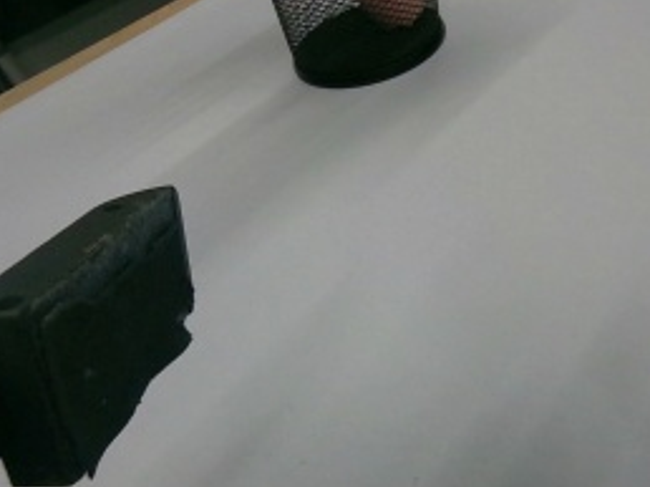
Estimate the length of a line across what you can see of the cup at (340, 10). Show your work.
Actual size ~ 8.0 cm
Endpoints: (275, 10), (437, 10)
Apparent size = 437 - 275 = 162 px
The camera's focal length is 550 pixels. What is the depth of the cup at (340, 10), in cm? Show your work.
Depth = focal length * actual size / apparent size = 550 * 8.0 / 162 = 27.2 cm
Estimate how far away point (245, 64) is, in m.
0.323
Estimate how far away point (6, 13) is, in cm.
142.5
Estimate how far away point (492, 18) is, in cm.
29.4
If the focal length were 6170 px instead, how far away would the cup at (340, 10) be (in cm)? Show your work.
Depth = focal length * actual size / apparent size = 6170 * 8.0 / 162 = 304.7 cm
